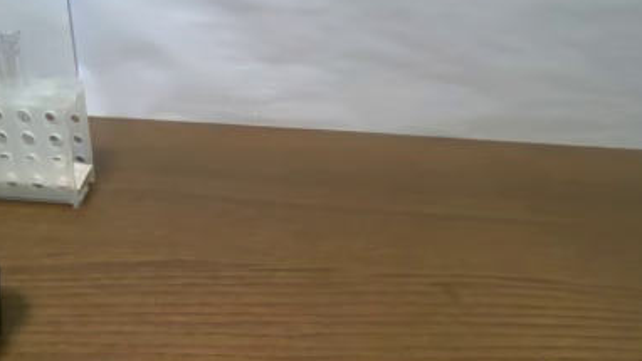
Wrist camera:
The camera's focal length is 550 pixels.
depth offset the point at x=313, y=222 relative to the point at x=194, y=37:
-4.6 inches
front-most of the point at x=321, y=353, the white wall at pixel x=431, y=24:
The point at x=321, y=353
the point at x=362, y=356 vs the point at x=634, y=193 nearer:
The point at x=362, y=356
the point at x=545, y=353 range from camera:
14.0 inches
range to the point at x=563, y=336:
14.6 inches
